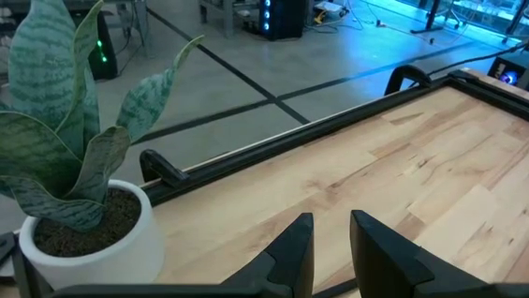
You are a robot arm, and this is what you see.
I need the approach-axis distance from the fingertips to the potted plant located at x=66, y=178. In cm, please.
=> 9.0 centimeters.
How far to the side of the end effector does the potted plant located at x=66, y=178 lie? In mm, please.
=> Left by 169 millimeters.
